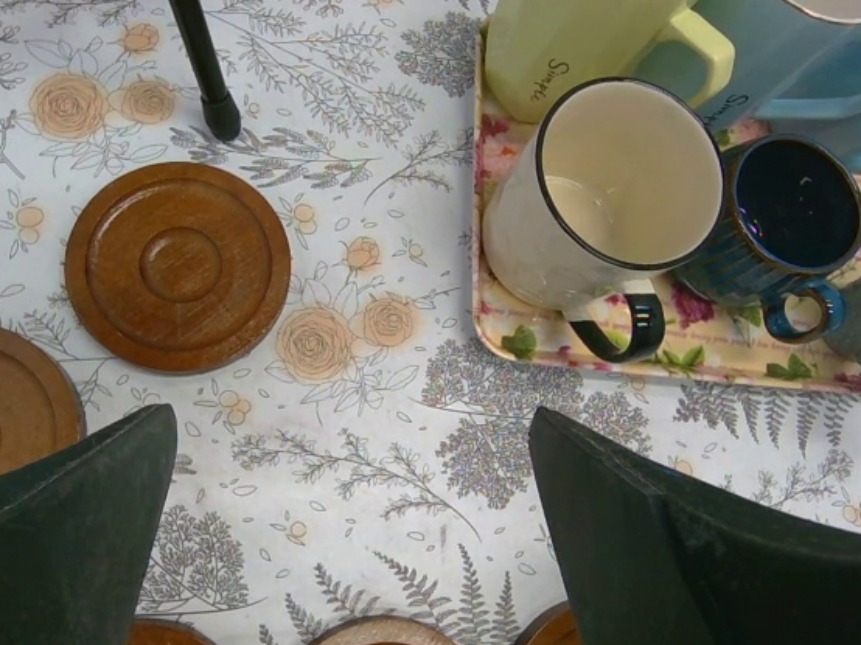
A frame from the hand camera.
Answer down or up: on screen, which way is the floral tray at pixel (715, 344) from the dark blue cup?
down
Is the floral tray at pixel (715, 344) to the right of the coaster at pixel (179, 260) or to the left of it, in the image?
right
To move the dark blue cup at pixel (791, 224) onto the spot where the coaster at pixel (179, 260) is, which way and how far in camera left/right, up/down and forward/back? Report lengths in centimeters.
32.8 to the left, then 2.3 down, then 2.2 back
